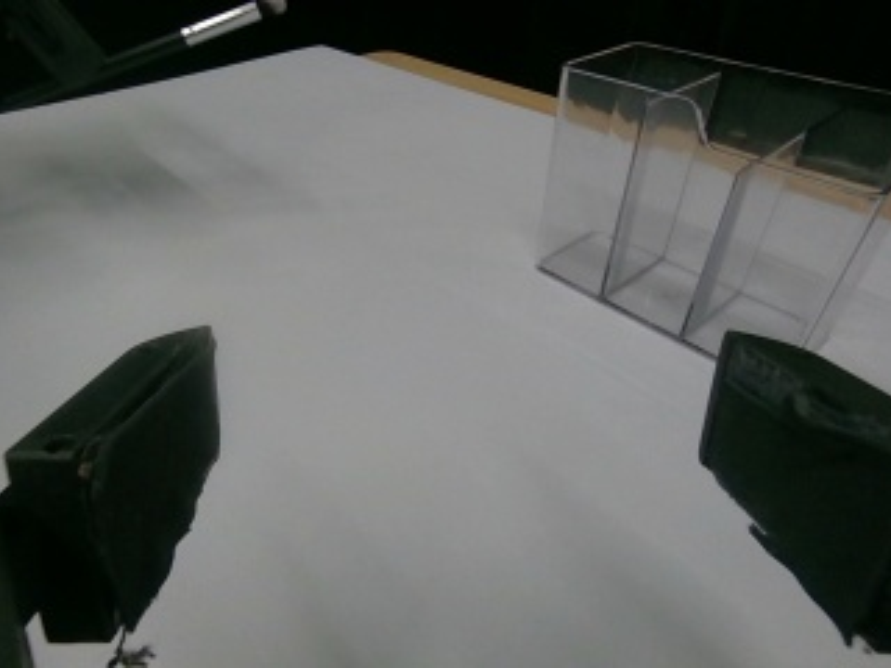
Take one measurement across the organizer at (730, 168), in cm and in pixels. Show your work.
True size ≈ 12.2 cm
Edges: (705, 353), (762, 69)
Apparent size = √((762 - 705)² + (353 - 69)²) = 290 px
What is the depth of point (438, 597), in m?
0.179
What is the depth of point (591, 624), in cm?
17.2
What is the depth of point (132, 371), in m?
0.078
